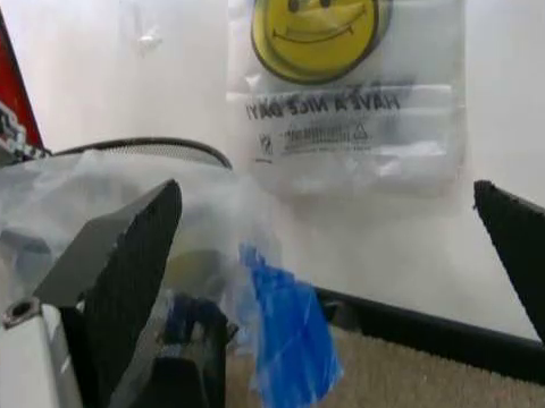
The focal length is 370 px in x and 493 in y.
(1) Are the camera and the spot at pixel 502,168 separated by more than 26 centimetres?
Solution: yes
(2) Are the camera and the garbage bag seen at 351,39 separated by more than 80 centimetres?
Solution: no
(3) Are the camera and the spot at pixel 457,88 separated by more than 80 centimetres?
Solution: no
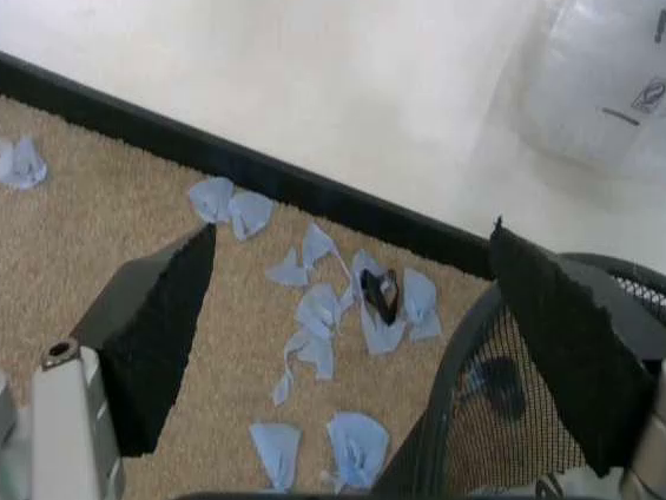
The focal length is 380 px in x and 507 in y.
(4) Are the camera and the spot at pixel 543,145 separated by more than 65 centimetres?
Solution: no
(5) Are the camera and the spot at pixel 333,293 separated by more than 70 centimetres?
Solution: no
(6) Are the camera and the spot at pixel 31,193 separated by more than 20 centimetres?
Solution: yes
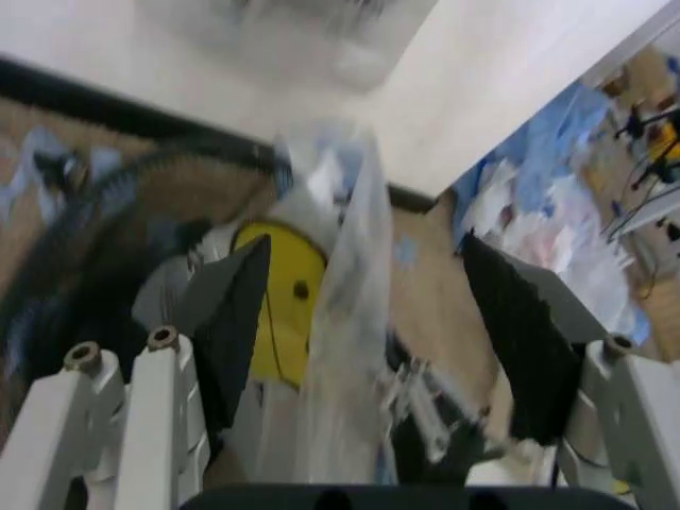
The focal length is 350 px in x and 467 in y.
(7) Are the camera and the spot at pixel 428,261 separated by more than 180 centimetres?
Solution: no
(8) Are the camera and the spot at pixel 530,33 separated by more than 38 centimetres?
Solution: yes
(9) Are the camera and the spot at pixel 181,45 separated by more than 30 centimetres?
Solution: yes
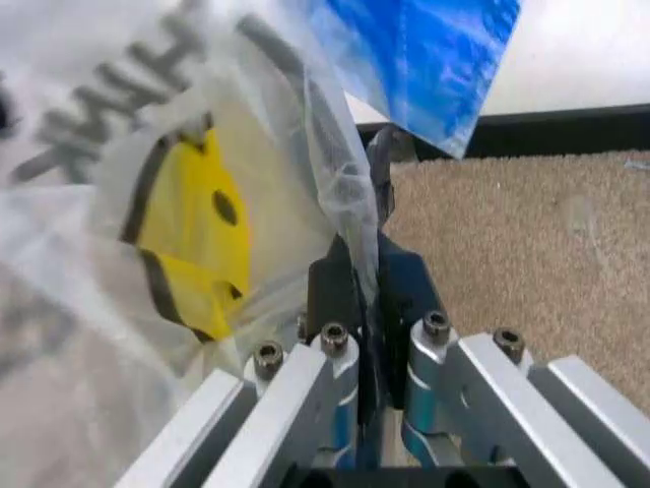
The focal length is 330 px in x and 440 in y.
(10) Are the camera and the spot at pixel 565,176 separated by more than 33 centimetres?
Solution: yes
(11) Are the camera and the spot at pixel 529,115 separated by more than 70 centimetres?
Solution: no
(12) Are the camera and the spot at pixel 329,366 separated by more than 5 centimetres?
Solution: yes
